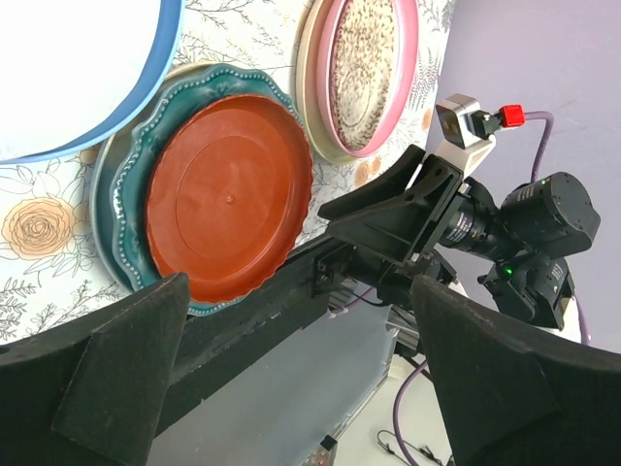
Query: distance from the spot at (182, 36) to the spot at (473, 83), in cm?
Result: It's about 56.7 centimetres.
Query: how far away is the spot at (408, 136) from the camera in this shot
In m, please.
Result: It's roughly 0.629 metres from the lens.
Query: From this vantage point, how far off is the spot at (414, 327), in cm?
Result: 86.5 centimetres or so.
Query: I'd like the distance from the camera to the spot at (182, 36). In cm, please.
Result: 26.5 centimetres or so.
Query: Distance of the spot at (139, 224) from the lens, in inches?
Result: Somewhere near 10.0 inches.
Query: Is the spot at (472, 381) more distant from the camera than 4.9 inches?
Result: nope
